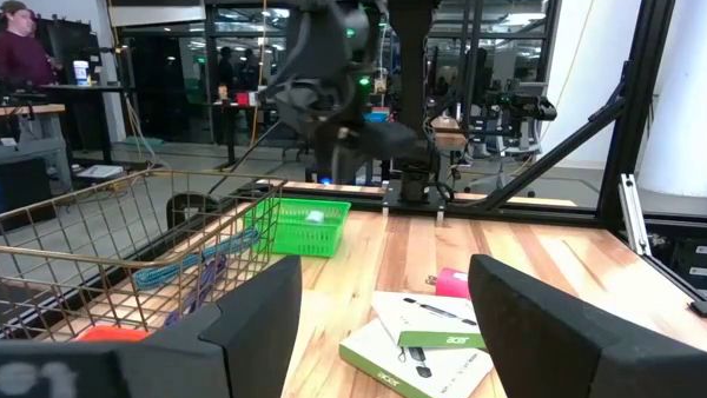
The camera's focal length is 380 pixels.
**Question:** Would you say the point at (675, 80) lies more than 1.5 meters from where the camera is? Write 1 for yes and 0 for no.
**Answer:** 1

